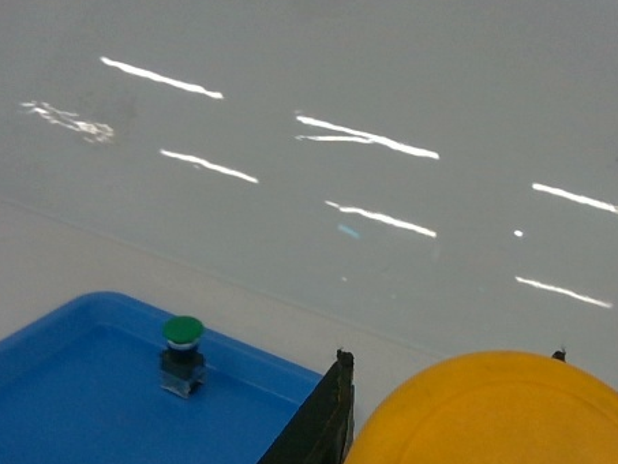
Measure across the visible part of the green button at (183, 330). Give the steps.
Real size: about 3.7 cm
Edge pixels: (163, 330), (203, 330)
Size in the image = 203 - 163 = 40 px
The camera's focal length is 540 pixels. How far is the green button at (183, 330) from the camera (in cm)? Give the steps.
Depth = focal length * real size / size in the image = 540 * 3.7 / 40 = 50.0 cm
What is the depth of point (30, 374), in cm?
52.6
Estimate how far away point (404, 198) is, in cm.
70.0
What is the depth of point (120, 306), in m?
0.601
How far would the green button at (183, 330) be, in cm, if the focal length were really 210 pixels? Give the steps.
Depth = focal length * real size / size in the image = 210 * 3.7 / 40 = 19.4 cm
